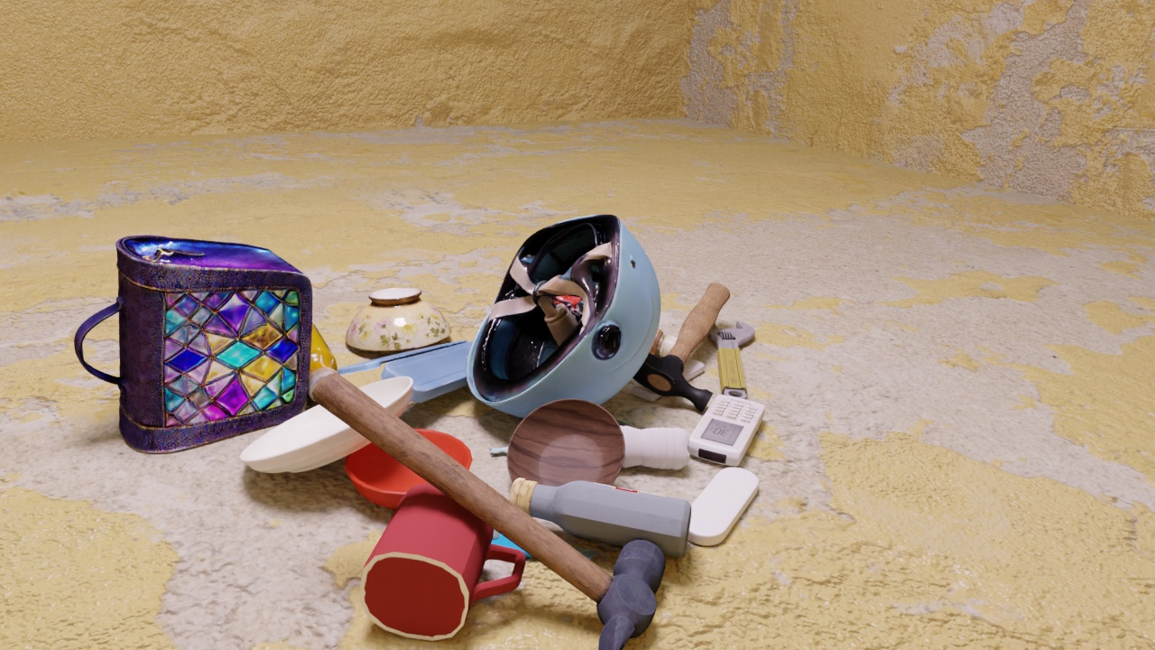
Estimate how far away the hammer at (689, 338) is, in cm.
113.2
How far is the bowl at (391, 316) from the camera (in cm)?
114.2
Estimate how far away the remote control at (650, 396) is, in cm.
108.0
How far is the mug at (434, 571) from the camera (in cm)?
66.1
